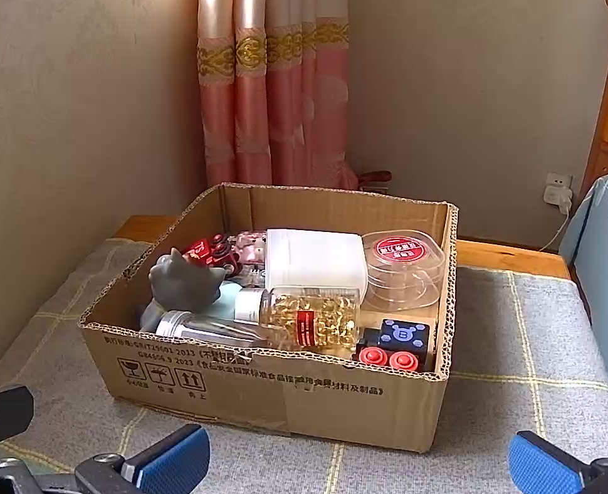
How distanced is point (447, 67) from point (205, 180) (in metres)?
0.778

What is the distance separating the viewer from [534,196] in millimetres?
1348

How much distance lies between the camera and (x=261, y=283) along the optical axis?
417mm

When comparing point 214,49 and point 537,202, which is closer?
point 214,49

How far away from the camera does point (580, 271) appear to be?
110.2 cm

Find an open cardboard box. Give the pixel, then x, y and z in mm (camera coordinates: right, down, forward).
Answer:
(277,395), at (-18, 92, 281)

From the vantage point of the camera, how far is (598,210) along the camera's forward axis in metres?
1.036

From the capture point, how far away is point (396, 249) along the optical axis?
0.407 metres

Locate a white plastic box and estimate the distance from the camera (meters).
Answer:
(314, 260), 0.381 meters

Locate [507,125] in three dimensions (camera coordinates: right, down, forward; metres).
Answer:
(0.583, -0.378, 1.257)

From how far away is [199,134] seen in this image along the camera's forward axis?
0.835 metres

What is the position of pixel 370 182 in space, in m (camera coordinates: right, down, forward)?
(0.198, -0.199, 1.399)

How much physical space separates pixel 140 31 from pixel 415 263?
1.690 feet

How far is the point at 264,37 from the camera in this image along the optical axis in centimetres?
67.0

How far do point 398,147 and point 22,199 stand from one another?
113.5 centimetres

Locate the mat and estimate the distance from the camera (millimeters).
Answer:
(534,370), 348 millimeters

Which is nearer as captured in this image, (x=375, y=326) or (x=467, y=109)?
(x=375, y=326)

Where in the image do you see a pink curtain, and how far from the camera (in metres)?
[277, 50], 0.745 metres

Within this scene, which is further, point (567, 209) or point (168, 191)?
point (567, 209)

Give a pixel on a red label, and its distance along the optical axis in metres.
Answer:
(402, 251), 0.404 metres

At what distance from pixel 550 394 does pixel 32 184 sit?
541 mm

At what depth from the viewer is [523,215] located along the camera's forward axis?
138.9 cm
